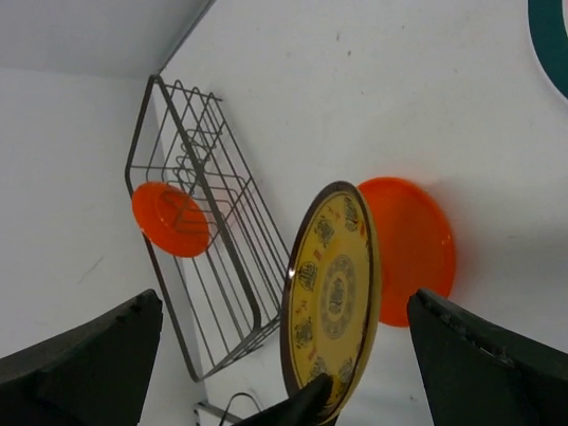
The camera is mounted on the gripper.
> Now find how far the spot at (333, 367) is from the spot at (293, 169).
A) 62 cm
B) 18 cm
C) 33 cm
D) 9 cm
C
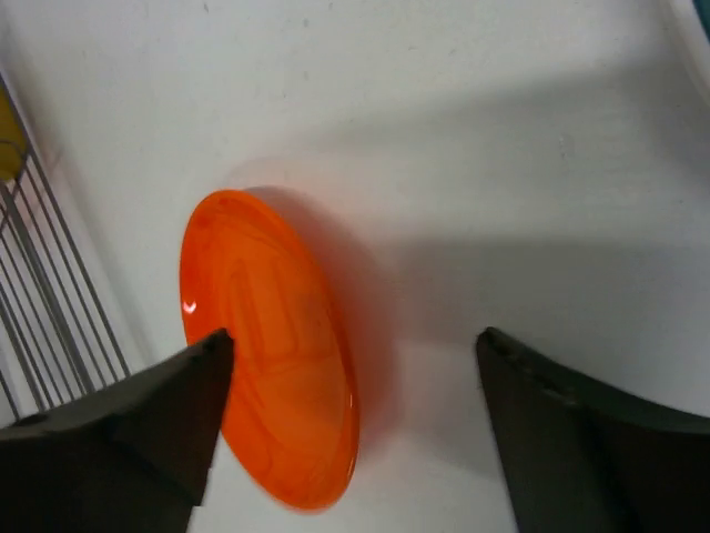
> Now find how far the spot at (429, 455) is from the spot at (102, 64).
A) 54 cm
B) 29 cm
B
